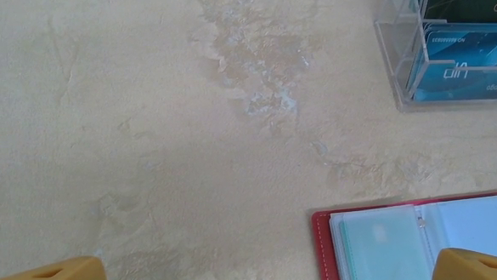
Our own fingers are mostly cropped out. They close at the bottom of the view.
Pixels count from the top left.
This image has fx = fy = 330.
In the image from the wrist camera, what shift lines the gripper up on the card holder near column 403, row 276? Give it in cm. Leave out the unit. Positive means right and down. 9.0, 9.8
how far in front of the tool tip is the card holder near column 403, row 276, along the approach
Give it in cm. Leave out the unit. 8.7
